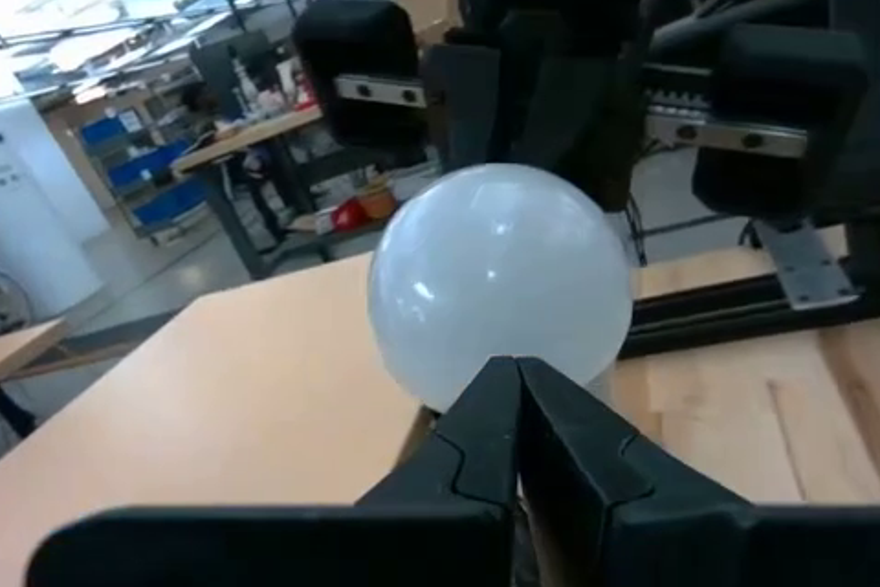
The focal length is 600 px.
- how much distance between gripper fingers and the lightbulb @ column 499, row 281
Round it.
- 1in.
